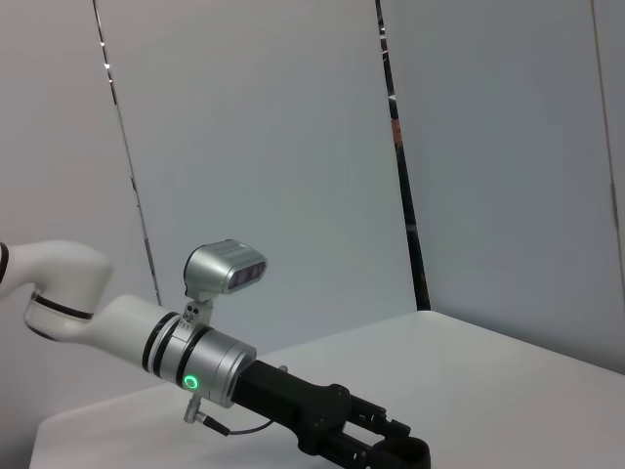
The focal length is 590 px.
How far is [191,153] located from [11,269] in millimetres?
358

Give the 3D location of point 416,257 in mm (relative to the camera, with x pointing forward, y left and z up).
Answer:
(974, -161, -36)

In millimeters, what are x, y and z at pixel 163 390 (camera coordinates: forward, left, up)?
(803, 210, -209)

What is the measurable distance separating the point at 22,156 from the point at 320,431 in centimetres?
52.4

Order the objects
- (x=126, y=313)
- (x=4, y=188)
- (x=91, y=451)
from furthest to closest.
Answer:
(x=4, y=188) → (x=91, y=451) → (x=126, y=313)

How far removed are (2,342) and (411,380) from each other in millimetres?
512

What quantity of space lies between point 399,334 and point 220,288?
0.443 meters

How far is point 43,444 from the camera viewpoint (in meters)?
0.691

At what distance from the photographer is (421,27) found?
32.68 inches

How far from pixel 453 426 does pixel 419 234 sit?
436 millimetres

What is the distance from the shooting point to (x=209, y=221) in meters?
0.836

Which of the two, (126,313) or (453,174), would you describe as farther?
(453,174)

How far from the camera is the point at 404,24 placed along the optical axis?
34.02 inches

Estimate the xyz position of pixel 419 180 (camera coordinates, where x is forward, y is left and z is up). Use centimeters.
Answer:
(92.8, -15.8, 8.7)

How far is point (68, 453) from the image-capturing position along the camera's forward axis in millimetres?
655

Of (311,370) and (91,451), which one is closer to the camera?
(91,451)

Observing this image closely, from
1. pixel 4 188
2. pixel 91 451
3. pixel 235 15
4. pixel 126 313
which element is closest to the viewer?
pixel 126 313

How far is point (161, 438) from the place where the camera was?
654mm

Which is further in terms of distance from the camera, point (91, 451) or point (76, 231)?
point (76, 231)

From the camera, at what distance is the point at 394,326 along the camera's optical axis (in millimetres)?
921

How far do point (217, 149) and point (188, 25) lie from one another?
0.542 feet

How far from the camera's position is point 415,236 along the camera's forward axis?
0.970 metres

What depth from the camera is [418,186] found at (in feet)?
3.069
